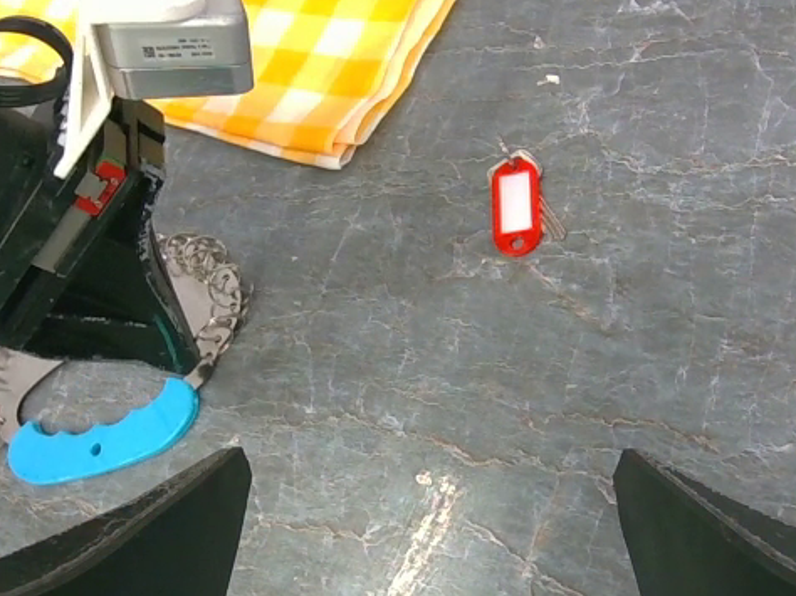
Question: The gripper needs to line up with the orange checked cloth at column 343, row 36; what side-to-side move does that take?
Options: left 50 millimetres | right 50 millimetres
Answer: left 50 millimetres

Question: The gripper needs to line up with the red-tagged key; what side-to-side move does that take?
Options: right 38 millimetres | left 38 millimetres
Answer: right 38 millimetres

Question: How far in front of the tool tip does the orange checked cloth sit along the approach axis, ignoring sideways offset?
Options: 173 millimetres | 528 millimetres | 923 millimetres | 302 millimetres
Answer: 302 millimetres

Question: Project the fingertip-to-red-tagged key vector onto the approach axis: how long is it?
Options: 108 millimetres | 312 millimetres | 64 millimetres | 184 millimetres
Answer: 184 millimetres

